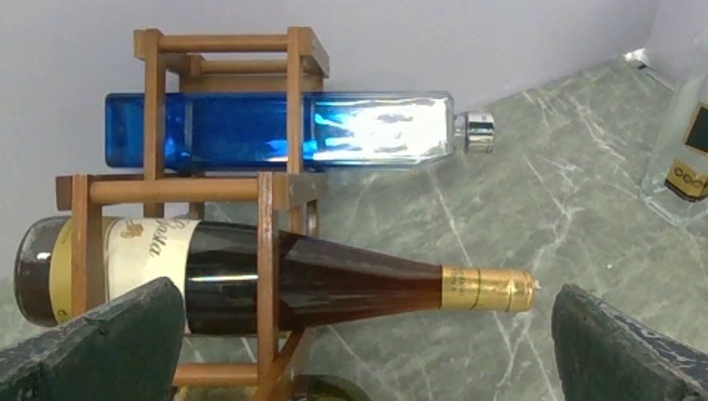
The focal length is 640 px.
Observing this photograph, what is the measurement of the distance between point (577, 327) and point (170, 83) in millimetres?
511

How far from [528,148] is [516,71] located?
11.8 cm

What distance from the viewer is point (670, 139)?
0.58 m

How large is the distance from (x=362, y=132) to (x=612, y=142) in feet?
1.19

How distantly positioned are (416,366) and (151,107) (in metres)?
0.29

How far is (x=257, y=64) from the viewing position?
0.55 meters

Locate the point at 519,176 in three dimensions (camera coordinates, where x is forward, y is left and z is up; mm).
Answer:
(690, -182, 26)

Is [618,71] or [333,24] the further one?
[618,71]

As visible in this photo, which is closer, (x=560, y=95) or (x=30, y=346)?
(x=30, y=346)

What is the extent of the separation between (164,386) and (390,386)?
405mm

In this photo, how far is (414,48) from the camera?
695 mm

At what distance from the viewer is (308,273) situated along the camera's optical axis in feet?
1.32

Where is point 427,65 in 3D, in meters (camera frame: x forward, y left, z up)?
(0.719, -0.084, 0.151)

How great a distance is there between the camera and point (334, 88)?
68.0cm

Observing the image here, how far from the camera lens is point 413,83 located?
2.369ft

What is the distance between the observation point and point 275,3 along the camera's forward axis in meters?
0.59

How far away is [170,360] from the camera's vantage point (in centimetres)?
14.2

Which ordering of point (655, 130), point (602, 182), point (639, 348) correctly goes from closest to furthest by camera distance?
point (639, 348) → point (602, 182) → point (655, 130)

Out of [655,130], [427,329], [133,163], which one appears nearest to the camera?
[133,163]

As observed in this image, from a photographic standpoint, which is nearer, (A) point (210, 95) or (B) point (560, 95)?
(A) point (210, 95)

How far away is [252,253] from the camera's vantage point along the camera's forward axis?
0.39 meters

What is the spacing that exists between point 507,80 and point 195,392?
55.4 cm

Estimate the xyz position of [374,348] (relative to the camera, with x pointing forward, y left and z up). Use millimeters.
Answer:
(547, -19, -127)
